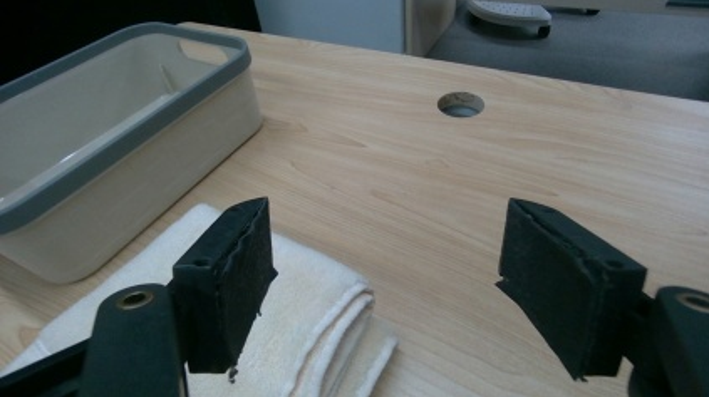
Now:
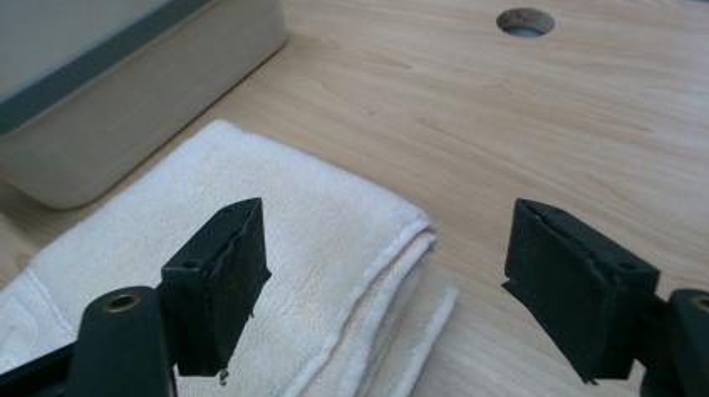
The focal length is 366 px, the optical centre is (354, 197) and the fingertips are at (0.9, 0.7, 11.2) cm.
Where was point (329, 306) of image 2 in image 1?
[287, 358]
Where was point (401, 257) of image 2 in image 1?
[343, 315]
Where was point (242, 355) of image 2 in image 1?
out of view
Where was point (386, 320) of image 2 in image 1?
[332, 367]
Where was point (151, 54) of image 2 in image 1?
[146, 150]
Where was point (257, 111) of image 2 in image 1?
[235, 188]
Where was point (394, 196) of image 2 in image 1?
[340, 265]
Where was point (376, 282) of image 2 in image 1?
[323, 336]
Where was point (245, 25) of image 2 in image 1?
[225, 118]
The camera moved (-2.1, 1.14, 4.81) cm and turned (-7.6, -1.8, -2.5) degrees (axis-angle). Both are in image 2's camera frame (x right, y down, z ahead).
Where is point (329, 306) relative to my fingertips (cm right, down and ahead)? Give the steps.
Same point in image 1: (287, 358)
Lens distortion: small
Without the rotation = (287, 358) rotated by (7.6, 1.8, 2.5) degrees = (296, 300)
Disparity in x = 296 − 329 = -33 px
Pixels from centre = 296 − 354 = -58 px
Depth = (focal length × move right − pixels from centre × move ahead) ÷ disparity = (366 × (-2.1) − (-58) × 4.81) ÷ (-33) = (-768.6 − (-278.98)) ÷ (-33) = -489.62 ÷ (-33) = 14.8 cm
Right of the camera = (x − centre x) × depth ÷ focal length = (329 − 354) × 14.8 ÷ 366 = -1.0 cm
Down from the camera = (y − centre y) × depth ÷ focal length = (306 − 197) × 14.8 ÷ 366 = 4.4 cm
Offset = (right, down, depth) − fingertips = (-1.0, 4.4, 14.8) − (0.9, 0.7, 11.2) = (-1.9, 3.7, 3.6) cm
Would the fingertips close on that exact spot? no
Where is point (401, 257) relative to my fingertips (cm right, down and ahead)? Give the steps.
Same point in image 1: (343, 315)
Lens distortion: small
Without the rotation = (343, 315) rotated by (7.6, 1.8, 2.5) degrees = (351, 263)
Disparity in x = 351 − 401 = -50 px
Pixels from centre = 351 − 354 = -3 px
Depth = (focal length × move right − pixels from centre × move ahead) ÷ disparity = (366 × (-2.1) − (-3) × 4.81) ÷ (-50) = (-768.6 − (-14.43)) ÷ (-50) = -754.17 ÷ (-50) = 15.1 cm
Right of the camera = (x − centre x) × depth ÷ focal length = (401 − 354) × 15.1 ÷ 366 = 1.9 cm
Down from the camera = (y − centre y) × depth ÷ focal length = (257 − 197) × 15.1 ÷ 366 = 2.5 cm
Offset = (right, down, depth) − fingertips = (1.9, 2.5, 15.1) − (0.9, 0.7, 11.2) = (1.0, 1.8, 3.9) cm
Would the fingertips close on that exact spot? no
